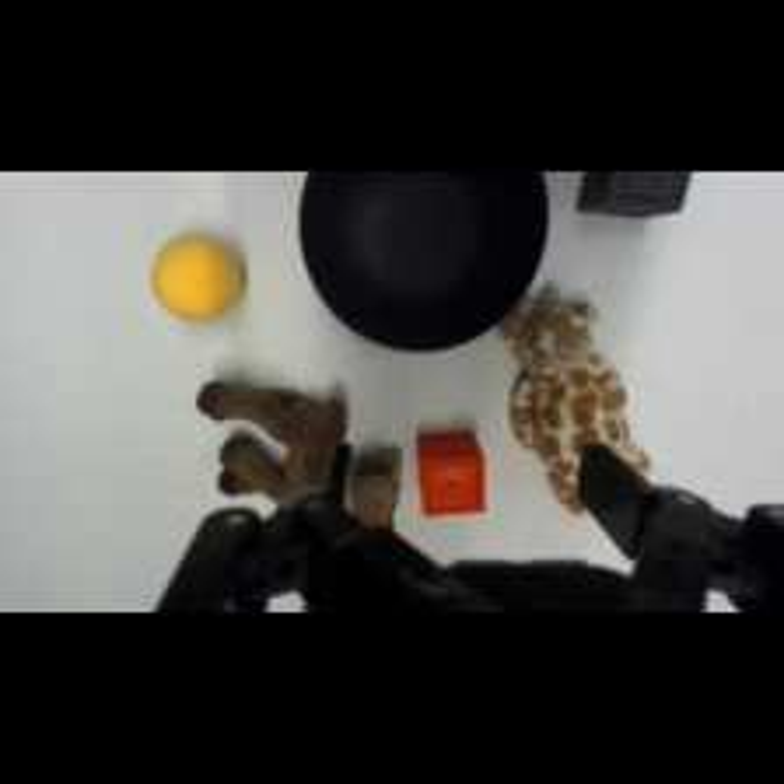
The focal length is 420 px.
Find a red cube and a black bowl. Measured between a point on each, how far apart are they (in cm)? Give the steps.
Red cube: pixel (449, 474), depth ≈ 37.5 cm
Black bowl: pixel (425, 253), depth ≈ 36.4 cm
Offset across the image ≈ 19.4 cm
Depth offset = 37.5 - 36.4 = 1.1 cm
Straight-line distance = sqrt(offset across the image^2 + depth offset^2) = sqrt(19.4^2 + 1.1^2) = 19.4 cm
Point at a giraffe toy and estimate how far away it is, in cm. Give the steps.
Position in the image: (572, 400)
Opposite edges: (511, 418), (616, 380)
Size in the image = sqrt((616 - 511)^2 + (418 - 380)^2) = 112 px
Real size ≈ 9.6 cm
Distance = focal length * real size / size in the image = 420 * 9.6 / 112 = 36.0 cm
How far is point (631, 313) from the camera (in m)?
0.379
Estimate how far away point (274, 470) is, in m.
0.396
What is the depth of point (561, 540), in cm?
44.9
